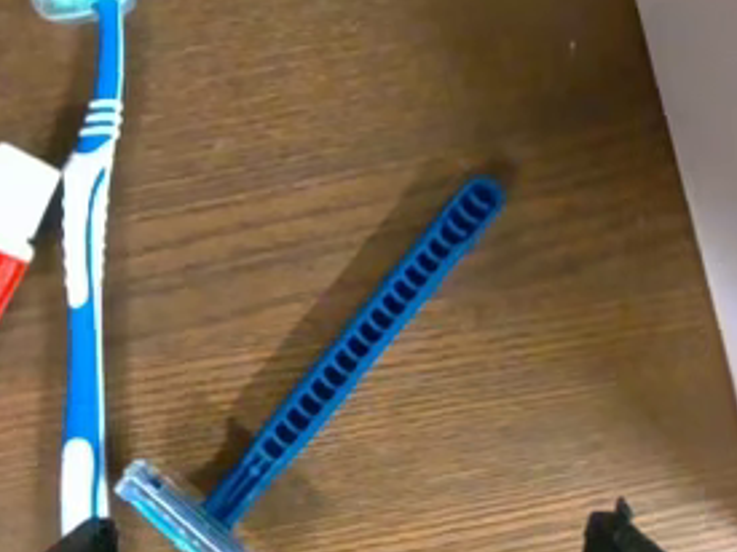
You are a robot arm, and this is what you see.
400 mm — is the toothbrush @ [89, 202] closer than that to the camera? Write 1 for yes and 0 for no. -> 1
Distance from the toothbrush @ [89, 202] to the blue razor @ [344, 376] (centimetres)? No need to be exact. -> Around 7 cm
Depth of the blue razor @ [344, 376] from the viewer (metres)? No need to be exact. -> Around 0.21 m
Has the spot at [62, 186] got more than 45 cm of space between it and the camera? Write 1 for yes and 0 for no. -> 0
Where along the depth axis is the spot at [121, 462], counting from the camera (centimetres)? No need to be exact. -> Around 21 cm
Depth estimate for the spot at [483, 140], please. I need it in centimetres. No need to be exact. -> Around 23 cm
